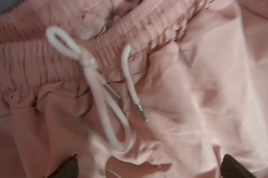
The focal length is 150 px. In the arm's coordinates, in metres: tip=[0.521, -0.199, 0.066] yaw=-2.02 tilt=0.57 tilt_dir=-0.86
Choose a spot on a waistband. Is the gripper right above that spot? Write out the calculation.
Waistband: pixel (101, 42)
Going straight down, the gripper lands at: (140, 149)
Error right in the image ≈ -0.031 m
Error up in the image ≈ 0.083 m
Image right, in the arm's axes = (cos(yaw), sin(yaw)) = (cos(-2.02), sin(-2.02)) = (-0.434, -0.901)
Image up, in the arm's axes = (-sin(yaw), cos(yaw)) = (0.901, -0.434)
Move = error right × image right + error up × image up = -0.031 × (-0.434, -0.901) + 0.083 × (0.901, -0.434) = (0.088, -0.008) m
New position = tip + move = (0.521, -0.199) + (0.088, -0.008) = (0.609, -0.207) m
Length of the move = √(0.088² + (-0.008)²) = 0.088 m
Lined up (within 0.02 m)? 0.088 ≥ 0.02, so no
